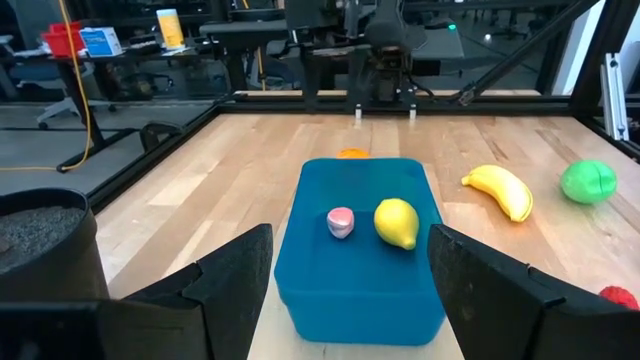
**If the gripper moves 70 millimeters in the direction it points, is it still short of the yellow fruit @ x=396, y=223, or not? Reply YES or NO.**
YES

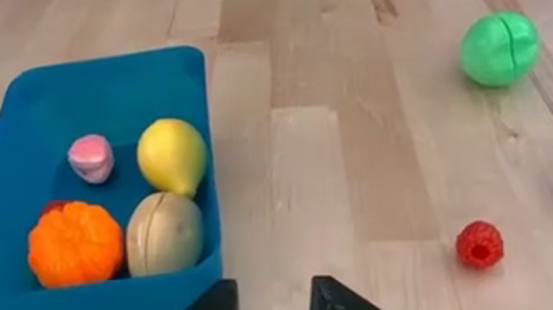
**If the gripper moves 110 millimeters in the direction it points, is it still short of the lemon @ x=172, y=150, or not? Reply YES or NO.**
YES

